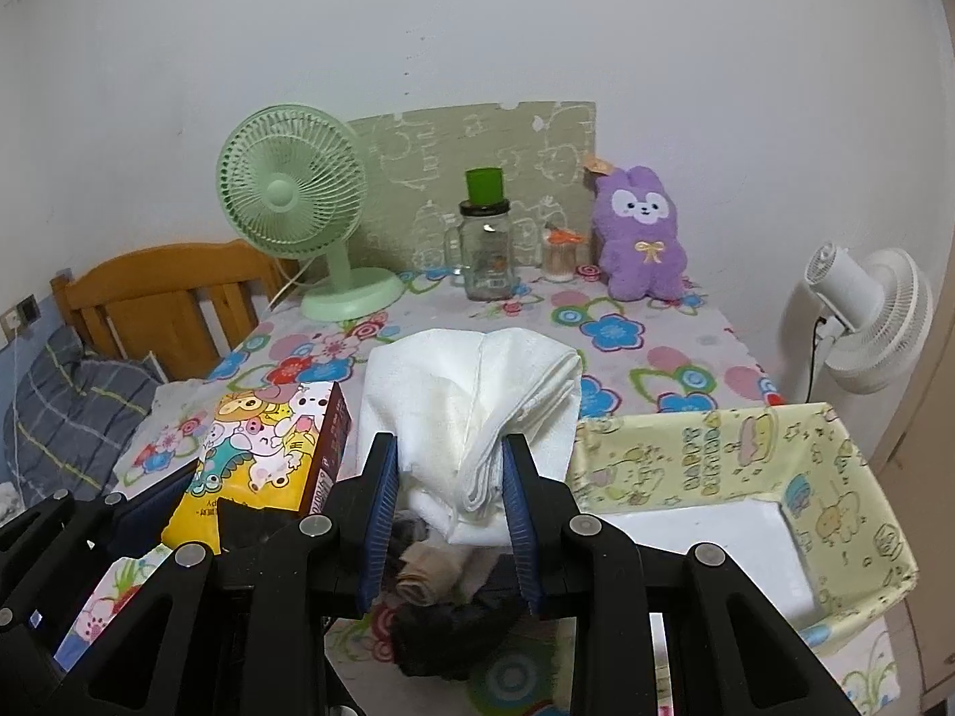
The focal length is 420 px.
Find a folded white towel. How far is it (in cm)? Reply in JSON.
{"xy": [473, 413], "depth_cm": 12.3}
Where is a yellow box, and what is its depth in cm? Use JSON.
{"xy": [723, 454], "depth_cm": 22.0}
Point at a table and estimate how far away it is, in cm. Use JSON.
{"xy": [642, 352], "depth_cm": 44.4}
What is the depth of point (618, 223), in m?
0.550
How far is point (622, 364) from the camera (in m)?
0.430
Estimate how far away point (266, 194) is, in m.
0.462
